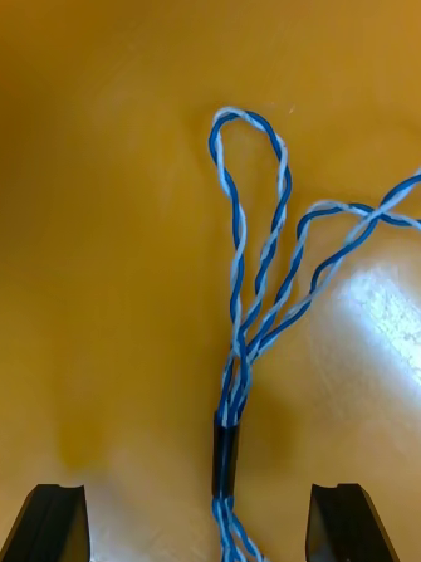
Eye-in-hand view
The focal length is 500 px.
* **range to the spot at pixel 126,411:** 11.1 cm
* **the spot at pixel 234,177 depth (from camera):** 9.7 cm
* **the spot at pixel 180,326 / the spot at pixel 189,103 distance:** 4.5 cm
* **nearer the camera, the spot at pixel 189,103 or the spot at pixel 253,424:** the spot at pixel 189,103
* **3D distance between the spot at pixel 126,411 and the spot at pixel 336,123:** 7.5 cm
